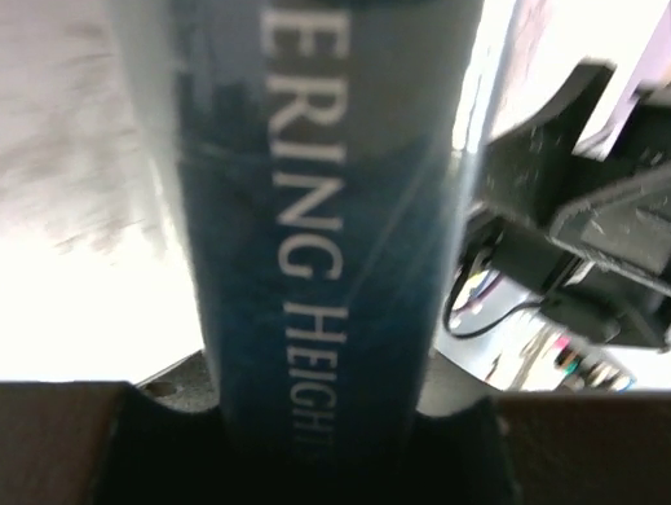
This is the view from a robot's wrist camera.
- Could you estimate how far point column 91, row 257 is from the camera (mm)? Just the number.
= 156
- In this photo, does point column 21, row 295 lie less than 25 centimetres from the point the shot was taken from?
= Yes.
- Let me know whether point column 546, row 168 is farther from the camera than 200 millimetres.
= Yes.
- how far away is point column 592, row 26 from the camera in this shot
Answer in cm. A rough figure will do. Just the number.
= 39
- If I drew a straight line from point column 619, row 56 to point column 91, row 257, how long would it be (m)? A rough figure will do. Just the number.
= 0.54
